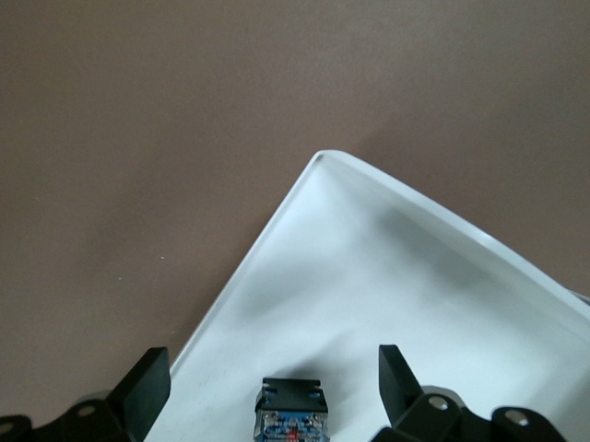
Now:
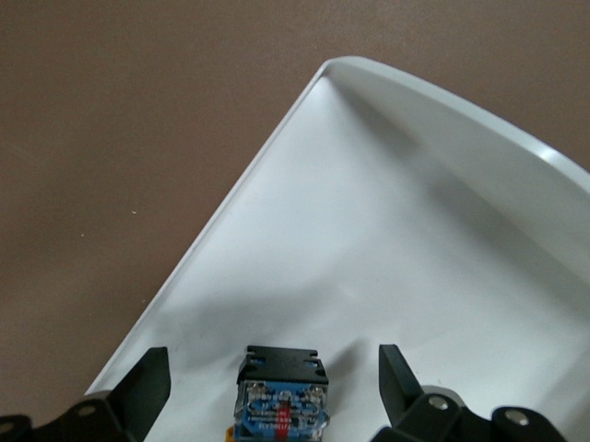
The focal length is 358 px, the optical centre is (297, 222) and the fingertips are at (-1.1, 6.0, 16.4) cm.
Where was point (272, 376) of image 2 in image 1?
[282, 406]
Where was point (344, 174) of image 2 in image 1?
[337, 238]
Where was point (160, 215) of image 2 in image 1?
[185, 259]
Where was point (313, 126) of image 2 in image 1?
[310, 201]
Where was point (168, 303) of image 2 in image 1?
[198, 345]
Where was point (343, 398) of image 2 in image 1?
[341, 420]
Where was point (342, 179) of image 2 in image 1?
[336, 243]
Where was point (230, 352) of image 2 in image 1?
[249, 384]
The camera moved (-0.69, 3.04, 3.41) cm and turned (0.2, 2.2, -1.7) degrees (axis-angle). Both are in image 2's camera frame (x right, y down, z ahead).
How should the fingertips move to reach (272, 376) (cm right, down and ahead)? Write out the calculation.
Same point in image 1: (282, 406)
Lens distortion: small
Corrected for the turn = (282, 406) rotated by (-0.2, -2.2, 1.7) degrees = (263, 407)
Shift in y = 407 − 376 = 31 px
Pixels from centre = 407 − 222 = 185 px
Depth = (focal length × move down − pixels from centre × move ahead) ÷ shift = (358 × 3.04 − 185 × 3.41) ÷ 31 = (1088.32 − 630.85) ÷ 31 = 457.47 ÷ 31 = 14.8 cm
Right of the camera = (x − centre x) × depth ÷ focal length = (272 − 297) × 14.8 ÷ 358 = -1.0 cm
Down from the camera = (y − centre y) × depth ÷ focal length = (376 − 222) × 14.8 ÷ 358 = 6.4 cm
From the fingertips = (right, down, depth) − fingertips = (-1.0, 6.4, 14.8) − (-1.1, 6.0, 16.4) = (0.1, 0.4, -1.6) cm
Between the fingers? yes
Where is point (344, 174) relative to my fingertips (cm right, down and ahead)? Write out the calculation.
Same point in image 1: (337, 238)
Lens distortion: small
Corrected for the turn = (337, 238) rotated by (-0.2, -2.2, 1.7) degrees = (323, 240)
Shift in y = 240 − 174 = 66 px
Pixels from centre = 240 − 222 = 18 px
Depth = (focal length × move down − pixels from centre × move ahead) ÷ shift = (358 × 3.04 − 18 × 3.41) ÷ 66 = (1088.32 − 61.38) ÷ 66 = 1026.94 ÷ 66 = 15.6 cm
Right of the camera = (x − centre x) × depth ÷ focal length = (344 − 297) × 15.6 ÷ 358 = 2.0 cm
Down from the camera = (y − centre y) × depth ÷ focal length = (174 − 222) × 15.6 ÷ 358 = -2.1 cm
From the fingertips = (right, down, depth) − fingertips = (2.0, -2.1, 15.6) − (-1.1, 6.0, 16.4) = (3.1, -8.1, -0.8) cm
Between the fingers? no
